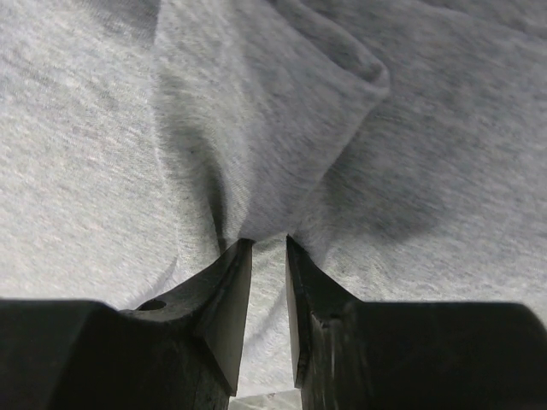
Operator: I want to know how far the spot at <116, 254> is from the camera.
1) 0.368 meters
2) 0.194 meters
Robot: 2) 0.194 meters
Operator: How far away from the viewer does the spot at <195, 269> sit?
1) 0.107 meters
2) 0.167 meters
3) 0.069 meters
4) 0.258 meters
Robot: 2) 0.167 meters
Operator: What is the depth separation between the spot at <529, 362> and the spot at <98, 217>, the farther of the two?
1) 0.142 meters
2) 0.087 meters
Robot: 1) 0.142 meters
